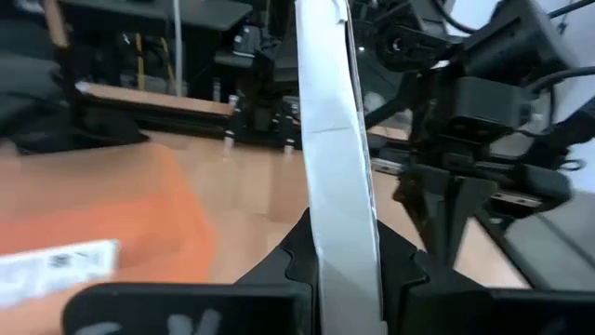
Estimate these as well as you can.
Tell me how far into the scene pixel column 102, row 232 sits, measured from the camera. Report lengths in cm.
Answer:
32.4 centimeters
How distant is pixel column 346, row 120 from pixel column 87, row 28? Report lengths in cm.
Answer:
98.1 centimeters
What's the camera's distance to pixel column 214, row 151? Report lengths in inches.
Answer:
20.3 inches
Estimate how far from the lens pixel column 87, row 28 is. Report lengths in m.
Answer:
0.784 meters
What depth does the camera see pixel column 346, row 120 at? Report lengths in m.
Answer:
0.074 meters
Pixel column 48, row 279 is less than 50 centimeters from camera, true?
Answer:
yes
